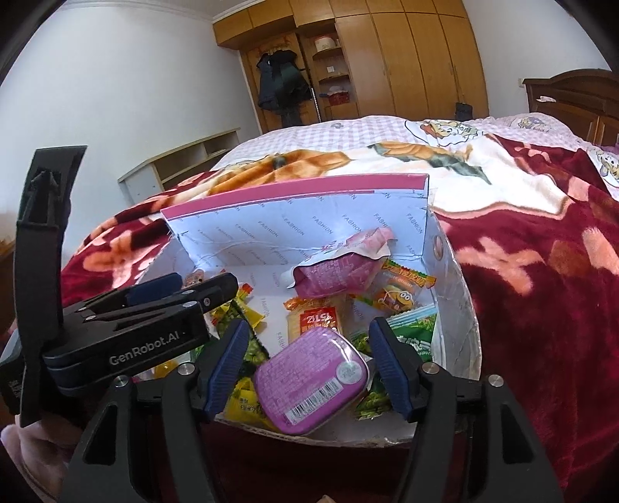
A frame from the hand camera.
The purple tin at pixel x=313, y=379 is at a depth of 10.8 centimeters.
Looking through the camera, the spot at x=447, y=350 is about 12.2 centimeters away.
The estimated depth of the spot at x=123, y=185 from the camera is 119.3 centimeters.
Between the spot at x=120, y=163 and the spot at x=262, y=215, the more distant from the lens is the spot at x=120, y=163.
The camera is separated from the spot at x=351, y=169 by 48.1 centimeters.
